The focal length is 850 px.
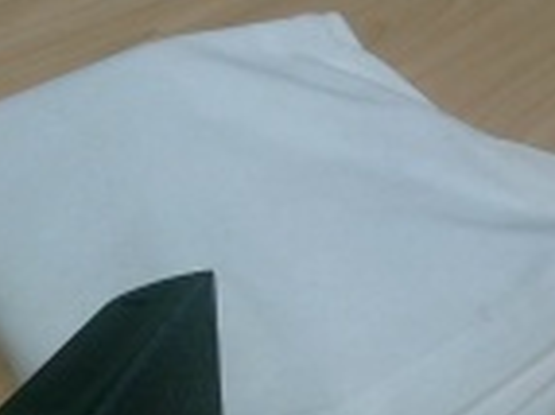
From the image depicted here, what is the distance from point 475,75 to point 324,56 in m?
0.066

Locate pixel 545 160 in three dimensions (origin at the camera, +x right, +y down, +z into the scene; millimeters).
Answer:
(83, -15, 253)

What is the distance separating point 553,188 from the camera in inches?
9.63

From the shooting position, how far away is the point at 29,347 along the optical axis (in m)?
0.214

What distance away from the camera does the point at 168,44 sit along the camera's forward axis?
291 millimetres

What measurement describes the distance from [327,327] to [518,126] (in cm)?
13.8

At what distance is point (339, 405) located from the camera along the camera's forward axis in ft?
0.621

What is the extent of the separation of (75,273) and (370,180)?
8.6cm

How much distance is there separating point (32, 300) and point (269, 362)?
0.065 m

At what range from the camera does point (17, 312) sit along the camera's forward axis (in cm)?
22.1

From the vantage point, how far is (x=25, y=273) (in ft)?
0.746

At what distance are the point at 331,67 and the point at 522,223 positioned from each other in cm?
10.2

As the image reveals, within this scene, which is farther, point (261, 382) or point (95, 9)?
point (95, 9)

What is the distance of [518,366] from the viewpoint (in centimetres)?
19.5

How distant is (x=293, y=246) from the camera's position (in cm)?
22.5

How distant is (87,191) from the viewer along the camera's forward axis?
24.1 centimetres

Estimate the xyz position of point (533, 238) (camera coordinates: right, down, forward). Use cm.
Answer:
(6.9, 0.8, 21.9)

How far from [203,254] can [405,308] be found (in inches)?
2.08

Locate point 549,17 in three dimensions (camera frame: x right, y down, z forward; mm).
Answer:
(121, -85, 365)
